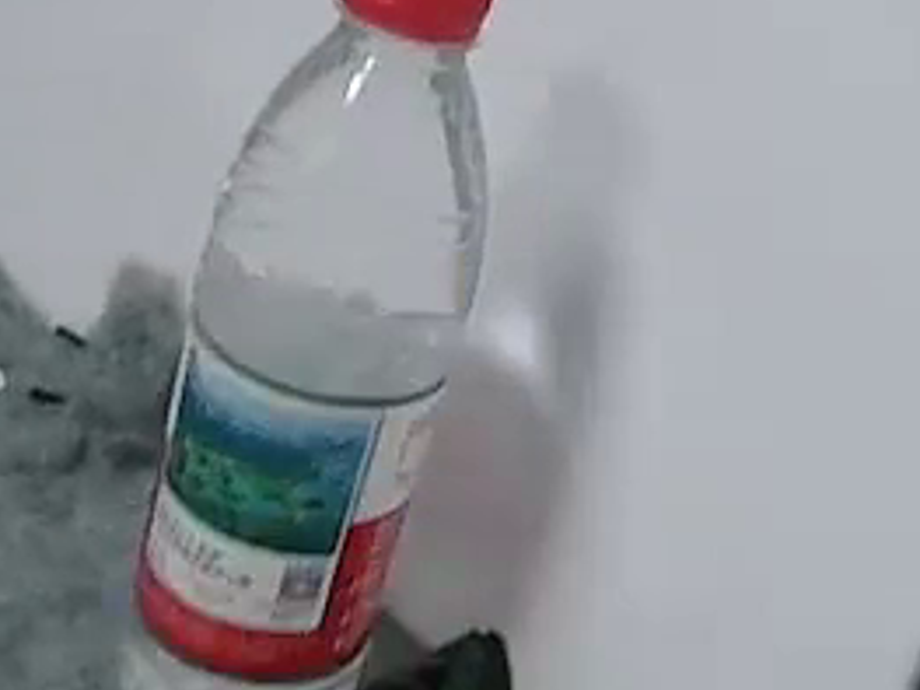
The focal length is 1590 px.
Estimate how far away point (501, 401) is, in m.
0.426
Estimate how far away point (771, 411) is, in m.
0.377
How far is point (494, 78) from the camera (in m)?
0.399
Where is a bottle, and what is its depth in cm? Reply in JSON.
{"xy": [313, 366], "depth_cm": 33.2}
